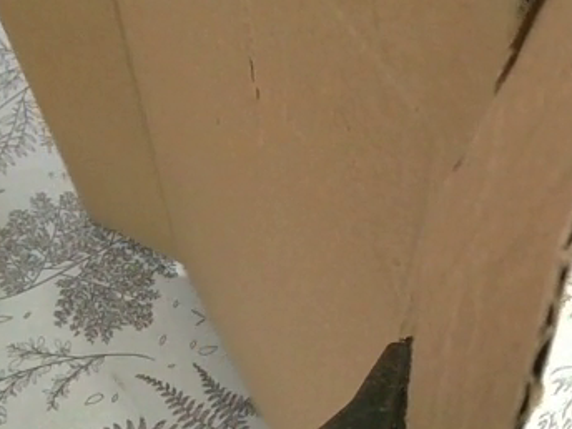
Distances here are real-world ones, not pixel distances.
Input: What's the as-the-crow-flies distance from the point at column 542, row 419 to the point at column 70, row 246?
Output: 29.1 cm
Input: From where this photo was taken, how far away is the point at column 542, row 419?
Output: 41.9 cm
Input: Check: the point at column 150, row 341 nearer than 90 cm to camera? Write 1 for yes and 0 for no.
Output: 1
Input: From the camera, how far is the point at column 70, row 246?
Output: 40.5 cm
Input: What is the depth value of the point at column 138, row 238?
Output: 40.4 cm
Input: Camera-to-point at column 25, row 278 range?
Output: 39.2 cm
Input: depth of the point at column 133, row 258
Output: 40.9 cm
Input: Give me the depth of the point at column 165, row 345.
Output: 39.1 cm
